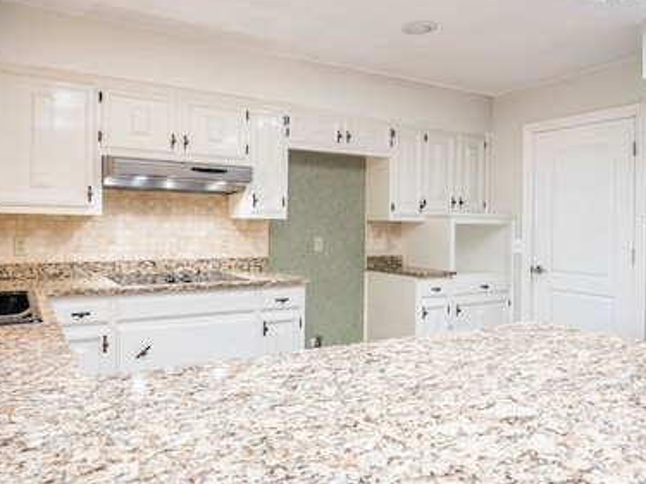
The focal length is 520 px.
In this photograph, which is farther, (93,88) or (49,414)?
(93,88)

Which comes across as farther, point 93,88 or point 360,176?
point 360,176

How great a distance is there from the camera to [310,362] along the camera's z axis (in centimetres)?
125

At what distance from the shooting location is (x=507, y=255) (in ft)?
14.3

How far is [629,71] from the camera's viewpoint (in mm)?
3561

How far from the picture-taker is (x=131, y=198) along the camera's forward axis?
329 centimetres

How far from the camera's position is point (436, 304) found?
3991mm

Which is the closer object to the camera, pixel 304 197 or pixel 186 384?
pixel 186 384

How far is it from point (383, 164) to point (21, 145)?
8.22 ft

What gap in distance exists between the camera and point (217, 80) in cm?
325

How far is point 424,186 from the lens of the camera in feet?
13.8

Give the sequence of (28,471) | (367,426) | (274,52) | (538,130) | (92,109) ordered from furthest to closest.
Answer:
(538,130) → (274,52) → (92,109) → (367,426) → (28,471)

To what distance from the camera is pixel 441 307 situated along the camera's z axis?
13.2ft

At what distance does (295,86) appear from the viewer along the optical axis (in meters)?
3.56

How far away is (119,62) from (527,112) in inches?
122

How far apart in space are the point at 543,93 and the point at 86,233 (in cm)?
349

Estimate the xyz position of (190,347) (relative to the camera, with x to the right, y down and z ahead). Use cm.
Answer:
(-75, 58, 291)

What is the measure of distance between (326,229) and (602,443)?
10.9 ft

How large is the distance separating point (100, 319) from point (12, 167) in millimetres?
942

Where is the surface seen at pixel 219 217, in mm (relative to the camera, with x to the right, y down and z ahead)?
(-730, -172, 3617)

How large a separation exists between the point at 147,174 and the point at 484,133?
2.94 meters

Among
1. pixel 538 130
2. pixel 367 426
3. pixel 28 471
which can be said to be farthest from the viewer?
pixel 538 130

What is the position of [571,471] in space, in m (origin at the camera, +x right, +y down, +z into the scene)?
(0.32, 0.30, 0.72)
